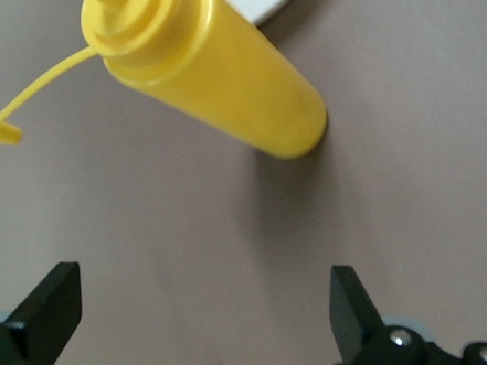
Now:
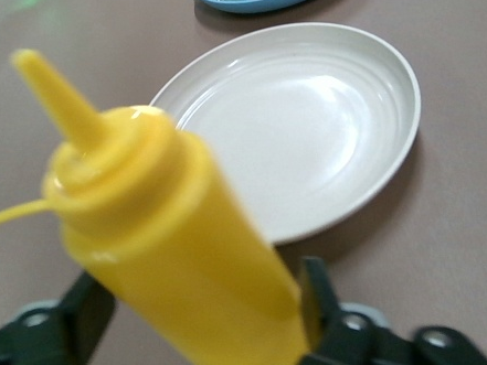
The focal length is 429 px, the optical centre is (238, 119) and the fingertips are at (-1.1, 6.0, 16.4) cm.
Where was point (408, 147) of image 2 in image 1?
out of view
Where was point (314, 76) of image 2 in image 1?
out of view
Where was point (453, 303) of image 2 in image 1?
[394, 28]
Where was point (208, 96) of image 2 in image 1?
out of view
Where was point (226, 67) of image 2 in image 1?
out of view
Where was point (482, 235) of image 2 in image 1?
out of view
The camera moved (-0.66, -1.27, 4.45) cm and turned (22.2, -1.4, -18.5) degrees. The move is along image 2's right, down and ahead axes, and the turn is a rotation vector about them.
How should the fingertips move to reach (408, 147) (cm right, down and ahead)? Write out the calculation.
In image 1: out of view, so can't triangulate
Depth by eye ≈ 23.4 cm
Right of the camera = (x - centre x) × depth / focal length = (408 - 238) × 23.4 / 429 = 9.3 cm
Down from the camera = (y - centre y) × depth / focal length = (147 - 119) × 23.4 / 429 = 1.5 cm
Offset = (right, down, depth) - fingertips = (9.3, 1.5, 23.4) - (-1.1, 6.0, 16.4) = (10.4, -4.5, 7.0) cm
Between the fingers? no
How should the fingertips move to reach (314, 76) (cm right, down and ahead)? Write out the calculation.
In image 1: out of view, so can't triangulate
Depth by eye ≈ 32.7 cm
Right of the camera = (x - centre x) × depth / focal length = (314 - 238) × 32.7 / 429 = 5.8 cm
Down from the camera = (y - centre y) × depth / focal length = (76 - 119) × 32.7 / 429 = -3.3 cm
Offset = (right, down, depth) - fingertips = (5.8, -3.3, 32.7) - (-1.1, 6.0, 16.4) = (6.9, -9.3, 16.3) cm
Between the fingers? no
